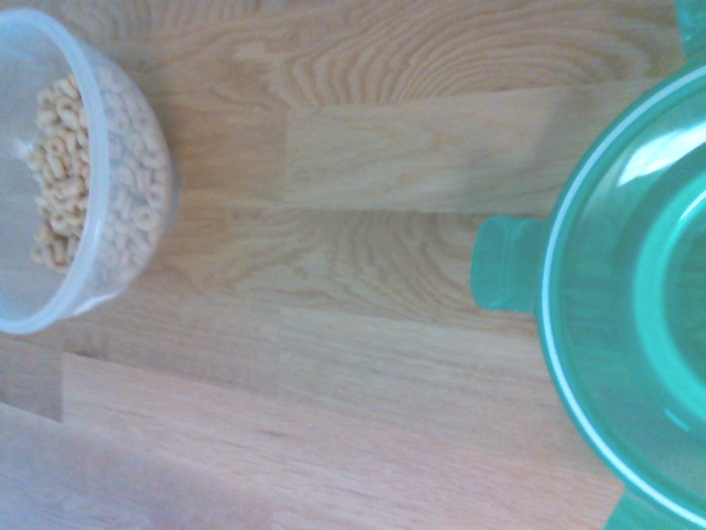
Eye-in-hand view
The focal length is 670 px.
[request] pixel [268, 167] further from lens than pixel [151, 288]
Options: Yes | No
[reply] No
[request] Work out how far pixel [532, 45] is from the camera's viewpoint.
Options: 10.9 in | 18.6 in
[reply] 10.9 in
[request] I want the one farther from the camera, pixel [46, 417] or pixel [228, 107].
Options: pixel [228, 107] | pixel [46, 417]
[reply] pixel [46, 417]
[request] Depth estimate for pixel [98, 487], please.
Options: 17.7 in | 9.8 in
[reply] 17.7 in
